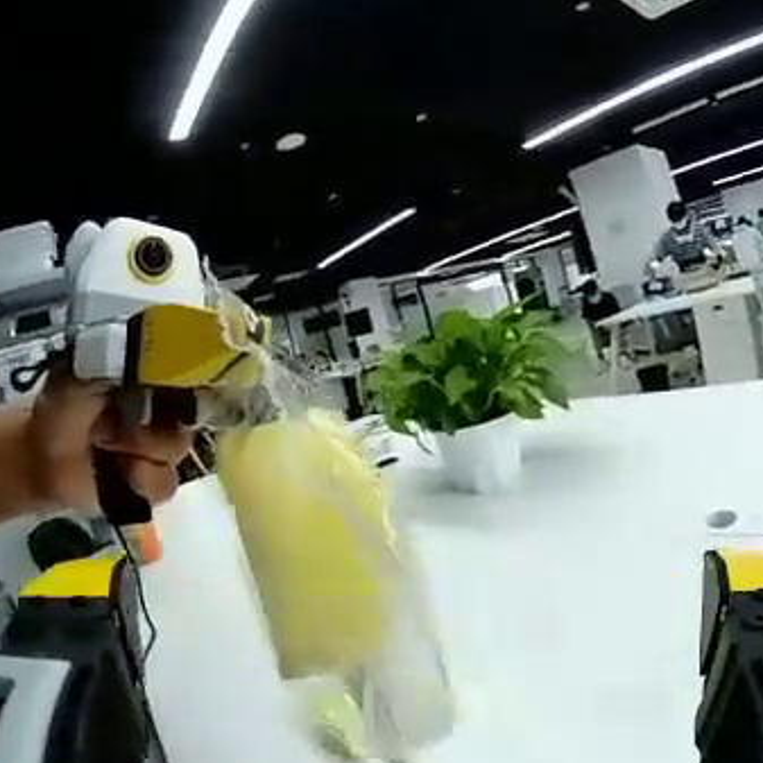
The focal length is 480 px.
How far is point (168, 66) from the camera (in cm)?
207.3
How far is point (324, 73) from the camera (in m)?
2.64
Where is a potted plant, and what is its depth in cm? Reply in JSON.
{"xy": [458, 383], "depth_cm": 71.6}
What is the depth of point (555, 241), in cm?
597.8
